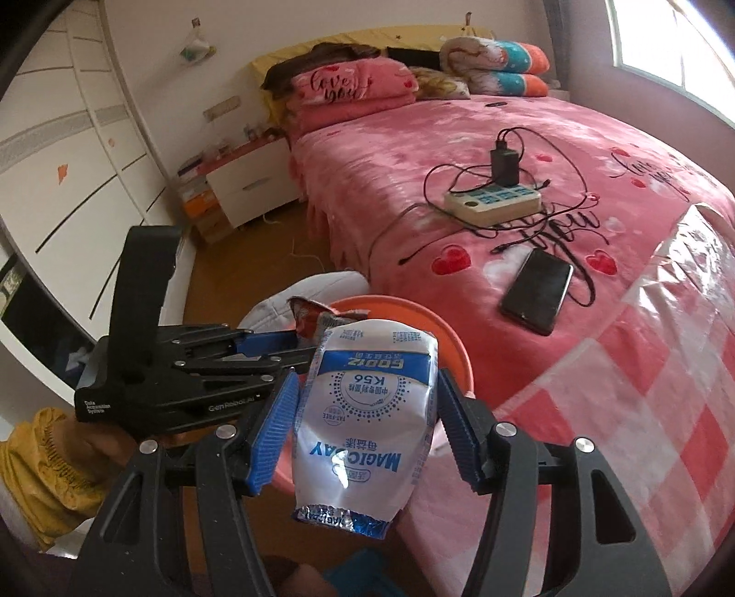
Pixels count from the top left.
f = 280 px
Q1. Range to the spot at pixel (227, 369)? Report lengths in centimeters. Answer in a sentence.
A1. The depth of the spot at pixel (227, 369) is 14.2 cm.

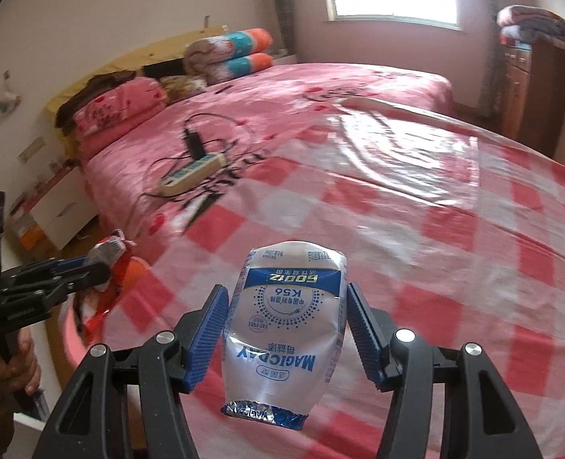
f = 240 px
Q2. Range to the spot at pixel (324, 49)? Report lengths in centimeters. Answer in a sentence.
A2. The depth of the spot at pixel (324, 49) is 222.4 cm.

